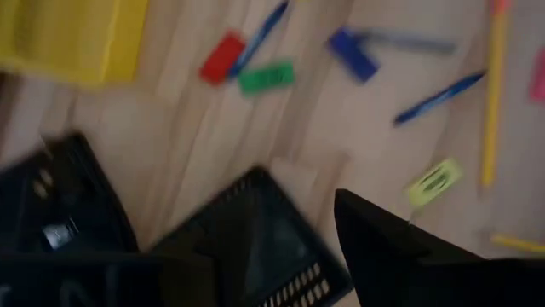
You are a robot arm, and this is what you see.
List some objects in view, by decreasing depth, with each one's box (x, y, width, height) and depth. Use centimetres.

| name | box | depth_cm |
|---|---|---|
| yellow pencil | [491, 235, 54, 18] | 24.6 |
| yellow pencil | [481, 0, 28, 188] | 24.5 |
| yellow block | [406, 159, 56, 49] | 24.4 |
| blue pen | [394, 72, 91, 53] | 24.4 |
| yellow plastic bin | [0, 0, 147, 87] | 24.3 |
| blue pen | [228, 1, 61, 77] | 24.1 |
| red block | [199, 32, 46, 53] | 24.0 |
| green block | [238, 61, 57, 35] | 24.0 |
| blue block | [329, 27, 50, 55] | 24.0 |
| black plastic basket | [0, 134, 138, 118] | 21.9 |

